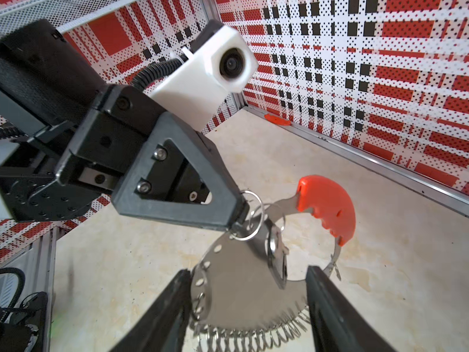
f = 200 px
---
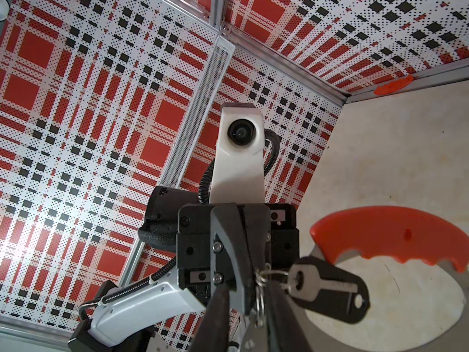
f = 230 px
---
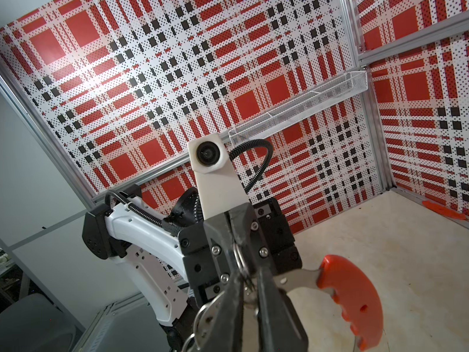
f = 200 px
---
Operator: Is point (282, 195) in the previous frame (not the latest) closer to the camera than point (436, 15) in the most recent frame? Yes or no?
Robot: No
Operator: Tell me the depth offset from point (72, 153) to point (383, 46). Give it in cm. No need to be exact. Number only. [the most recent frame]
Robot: -20
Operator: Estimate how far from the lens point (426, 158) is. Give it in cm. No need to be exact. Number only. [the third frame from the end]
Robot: 38
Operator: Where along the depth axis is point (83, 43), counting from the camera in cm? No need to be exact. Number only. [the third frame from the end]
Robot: 51
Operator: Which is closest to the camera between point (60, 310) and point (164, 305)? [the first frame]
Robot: point (164, 305)
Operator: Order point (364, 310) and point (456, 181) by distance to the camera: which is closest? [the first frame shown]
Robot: point (364, 310)
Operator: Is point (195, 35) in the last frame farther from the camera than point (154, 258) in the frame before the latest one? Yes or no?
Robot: No
